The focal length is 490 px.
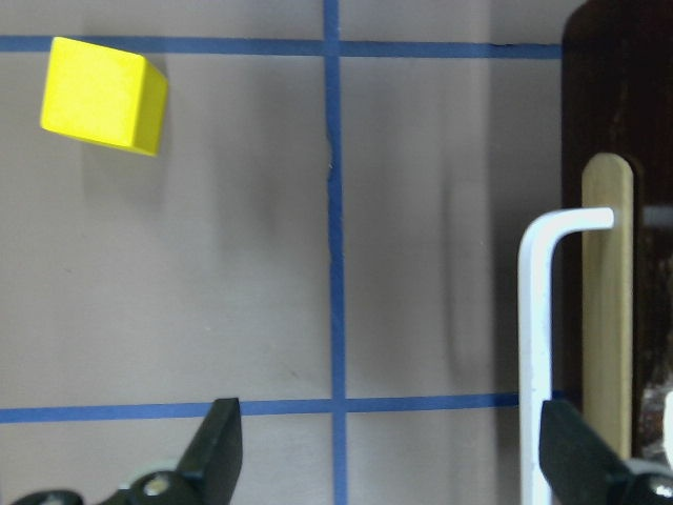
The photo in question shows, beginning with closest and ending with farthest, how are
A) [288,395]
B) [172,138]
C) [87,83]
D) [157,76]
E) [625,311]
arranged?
[625,311] → [87,83] → [157,76] → [172,138] → [288,395]

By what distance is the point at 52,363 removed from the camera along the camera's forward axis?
0.317 m

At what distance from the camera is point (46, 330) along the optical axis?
315 millimetres

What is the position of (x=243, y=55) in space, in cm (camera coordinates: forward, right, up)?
(31.2, -6.1, 12.7)

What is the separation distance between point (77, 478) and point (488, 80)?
38.3 cm

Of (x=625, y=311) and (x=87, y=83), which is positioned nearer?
(x=625, y=311)

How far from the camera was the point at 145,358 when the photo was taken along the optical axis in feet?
1.058

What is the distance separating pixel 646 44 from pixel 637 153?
0.055 meters

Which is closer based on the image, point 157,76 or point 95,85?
point 95,85

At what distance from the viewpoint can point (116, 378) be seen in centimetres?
32.2

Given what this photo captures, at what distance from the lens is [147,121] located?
0.286 metres

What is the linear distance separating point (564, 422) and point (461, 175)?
0.225 metres

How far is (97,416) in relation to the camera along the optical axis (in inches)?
12.70

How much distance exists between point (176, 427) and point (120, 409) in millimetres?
38

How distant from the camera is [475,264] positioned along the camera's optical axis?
337 mm

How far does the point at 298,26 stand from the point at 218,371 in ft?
0.762

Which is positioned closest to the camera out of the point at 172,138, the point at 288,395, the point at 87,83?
the point at 87,83

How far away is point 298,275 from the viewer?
0.327 meters

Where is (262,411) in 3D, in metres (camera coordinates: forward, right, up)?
(0.331, -0.052, -0.107)

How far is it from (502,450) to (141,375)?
257 mm

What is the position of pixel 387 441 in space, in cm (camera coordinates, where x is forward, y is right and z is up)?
(34.1, 3.4, -13.1)

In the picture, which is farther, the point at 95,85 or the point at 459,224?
the point at 459,224

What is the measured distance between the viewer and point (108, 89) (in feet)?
0.861
